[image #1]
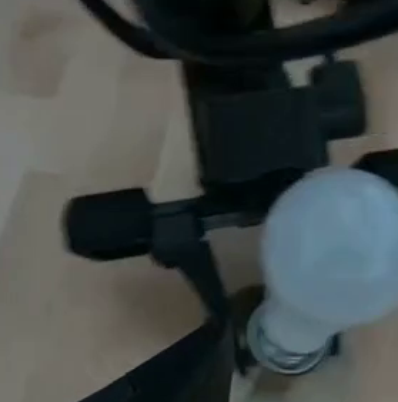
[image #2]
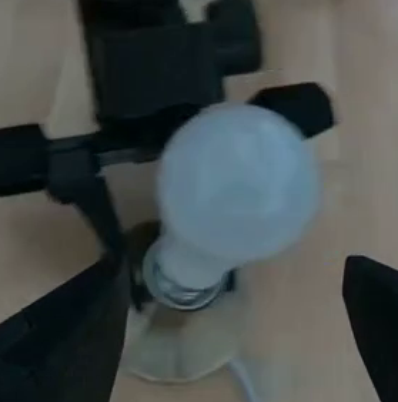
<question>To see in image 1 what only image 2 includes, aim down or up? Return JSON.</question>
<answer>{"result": "down"}</answer>
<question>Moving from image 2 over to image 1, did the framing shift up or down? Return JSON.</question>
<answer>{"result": "up"}</answer>
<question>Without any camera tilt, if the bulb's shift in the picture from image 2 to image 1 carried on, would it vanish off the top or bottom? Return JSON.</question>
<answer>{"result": "bottom"}</answer>
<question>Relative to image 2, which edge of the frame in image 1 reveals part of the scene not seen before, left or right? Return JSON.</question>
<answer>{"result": "left"}</answer>
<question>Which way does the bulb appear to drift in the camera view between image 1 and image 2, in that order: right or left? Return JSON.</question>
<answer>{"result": "left"}</answer>
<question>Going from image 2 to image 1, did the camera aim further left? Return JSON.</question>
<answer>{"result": "yes"}</answer>
